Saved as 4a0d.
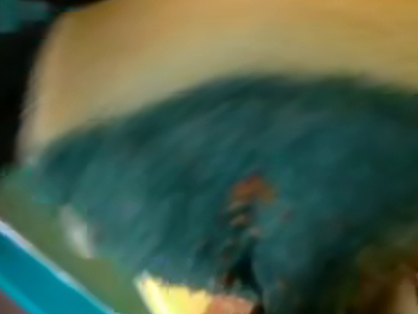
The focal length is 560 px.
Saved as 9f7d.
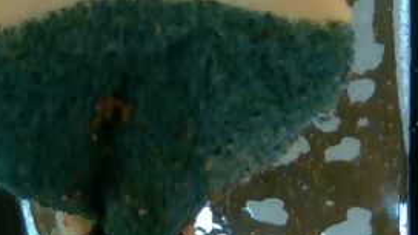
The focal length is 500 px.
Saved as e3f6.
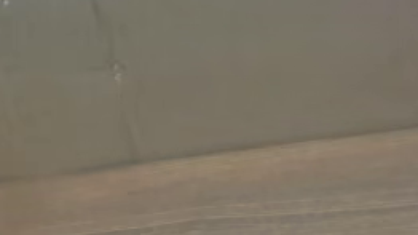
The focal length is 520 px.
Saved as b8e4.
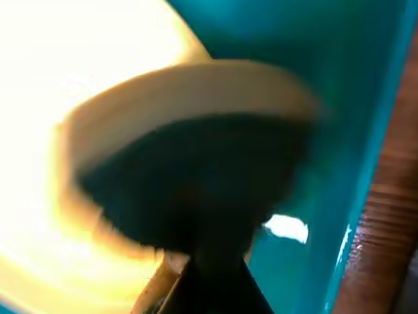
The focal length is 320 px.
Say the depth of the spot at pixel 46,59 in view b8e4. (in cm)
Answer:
14.1 centimetres
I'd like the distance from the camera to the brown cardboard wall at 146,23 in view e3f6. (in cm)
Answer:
58.6 centimetres
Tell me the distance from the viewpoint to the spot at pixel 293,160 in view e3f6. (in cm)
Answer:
58.7 centimetres
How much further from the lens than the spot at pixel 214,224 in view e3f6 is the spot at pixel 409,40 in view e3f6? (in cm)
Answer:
8.8 centimetres
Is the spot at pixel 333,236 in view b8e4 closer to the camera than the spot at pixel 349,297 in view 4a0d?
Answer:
no
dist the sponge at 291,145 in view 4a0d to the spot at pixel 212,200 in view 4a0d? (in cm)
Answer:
1.2 centimetres
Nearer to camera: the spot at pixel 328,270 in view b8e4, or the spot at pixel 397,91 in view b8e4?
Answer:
the spot at pixel 397,91 in view b8e4
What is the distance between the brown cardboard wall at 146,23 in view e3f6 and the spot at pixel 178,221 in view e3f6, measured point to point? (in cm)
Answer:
22.6 centimetres
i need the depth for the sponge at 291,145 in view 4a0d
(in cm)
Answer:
6.6 centimetres
